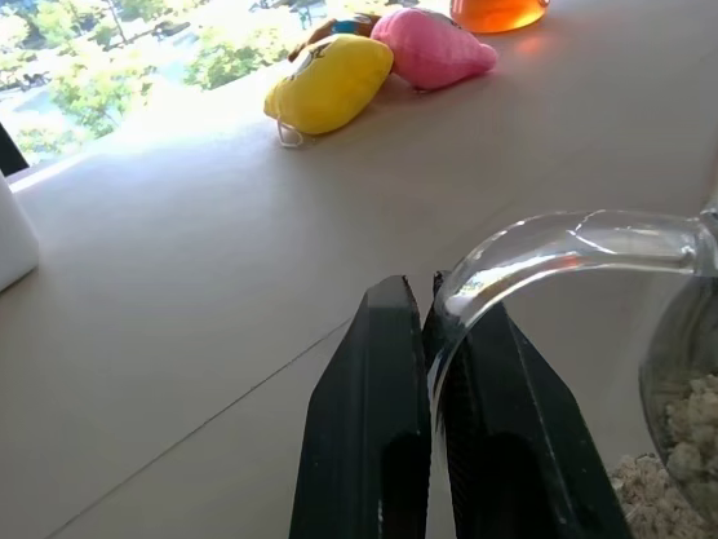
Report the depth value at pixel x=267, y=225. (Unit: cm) ~30.8 cm
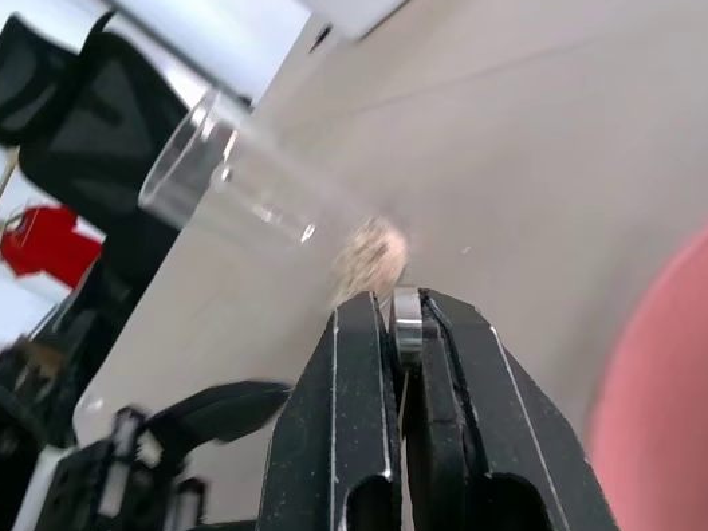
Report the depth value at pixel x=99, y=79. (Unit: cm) ~104.1 cm
